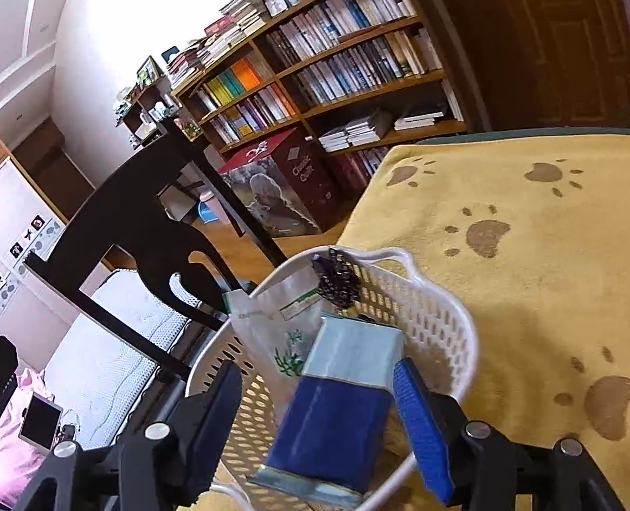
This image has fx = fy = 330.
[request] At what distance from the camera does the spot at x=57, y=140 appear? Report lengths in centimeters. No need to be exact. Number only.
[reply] 398
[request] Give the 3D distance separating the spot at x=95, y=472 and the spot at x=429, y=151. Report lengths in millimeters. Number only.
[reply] 429
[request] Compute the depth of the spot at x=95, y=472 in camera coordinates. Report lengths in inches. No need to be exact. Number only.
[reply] 2
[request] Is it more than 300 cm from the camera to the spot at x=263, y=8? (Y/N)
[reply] N
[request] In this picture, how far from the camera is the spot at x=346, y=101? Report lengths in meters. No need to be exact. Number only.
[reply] 1.48
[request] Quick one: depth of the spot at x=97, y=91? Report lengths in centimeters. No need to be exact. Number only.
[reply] 268
